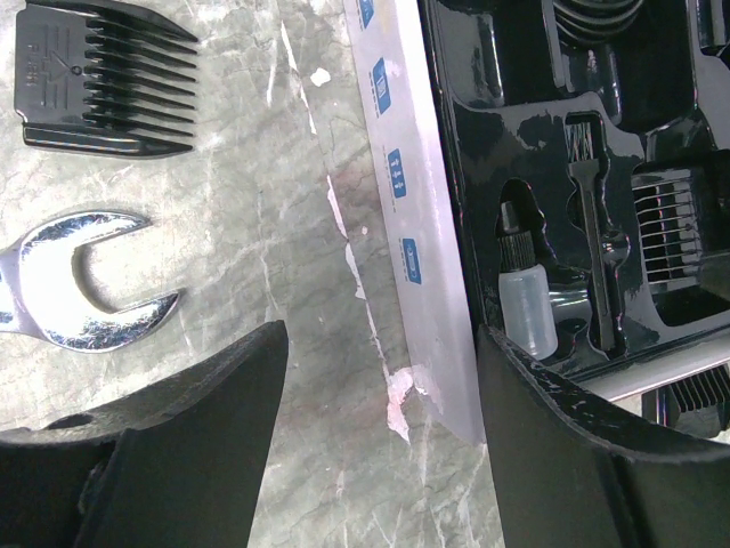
How distant is the silver open-end wrench at column 54, row 287 from pixel column 39, row 328? Measure in centimeters. 1.4
Can you tell how far the silver open-end wrench at column 54, row 287 is from the camera? Measure in centimeters. 16.7
Which one is farther, camera-wise: pixel column 39, row 328 or pixel column 139, row 404? pixel column 39, row 328
Quick one: depth of pixel column 335, row 85? Measure in centimeters. 19.2
In terms of distance from the camera, does pixel column 435, row 308 exceed pixel column 500, row 385? yep
Find the depth of pixel column 291, row 249. Measure in centimeters. 19.2
